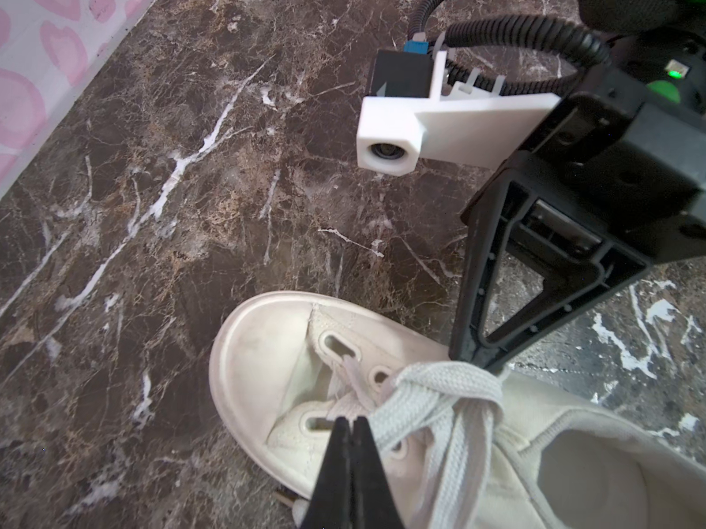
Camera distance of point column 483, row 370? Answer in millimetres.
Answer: Approximately 132 millimetres.
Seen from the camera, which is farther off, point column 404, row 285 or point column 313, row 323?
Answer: Point column 404, row 285.
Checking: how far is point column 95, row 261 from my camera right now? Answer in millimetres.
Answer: Approximately 218 millimetres.
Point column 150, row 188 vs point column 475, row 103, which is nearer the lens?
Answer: Point column 475, row 103.
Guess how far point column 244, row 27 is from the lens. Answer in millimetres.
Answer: Approximately 319 millimetres.
